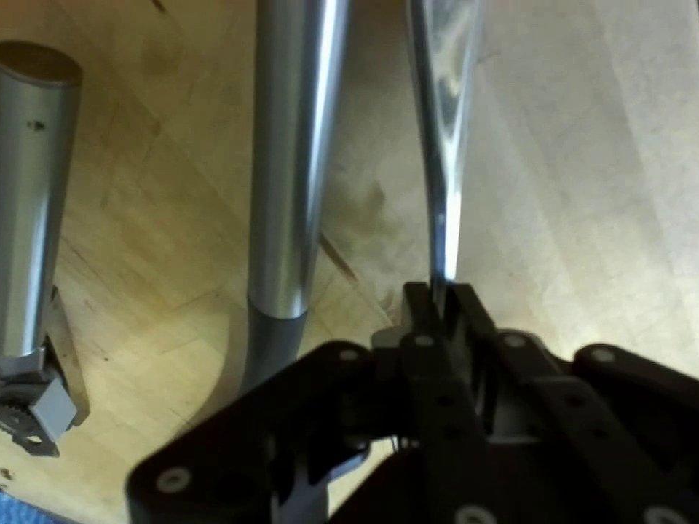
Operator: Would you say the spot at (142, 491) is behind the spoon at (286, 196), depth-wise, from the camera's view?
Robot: nope
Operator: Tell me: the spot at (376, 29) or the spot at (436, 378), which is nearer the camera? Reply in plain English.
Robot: Between the spot at (436, 378) and the spot at (376, 29), the nearer to the camera turns out to be the spot at (436, 378).
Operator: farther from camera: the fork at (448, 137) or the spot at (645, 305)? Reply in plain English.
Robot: Comparing how far the fork at (448, 137) and the spot at (645, 305) are from the camera, the farther is the spot at (645, 305).
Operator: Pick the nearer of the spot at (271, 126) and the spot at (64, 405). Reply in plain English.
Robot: For the spot at (271, 126) versus the spot at (64, 405), closer to the camera is the spot at (271, 126).
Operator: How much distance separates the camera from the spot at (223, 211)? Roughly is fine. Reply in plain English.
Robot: From where the picture was taken, the spot at (223, 211) is about 17cm away.
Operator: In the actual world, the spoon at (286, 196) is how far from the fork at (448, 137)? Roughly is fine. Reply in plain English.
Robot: Between the spoon at (286, 196) and the fork at (448, 137), the distance is 4cm.
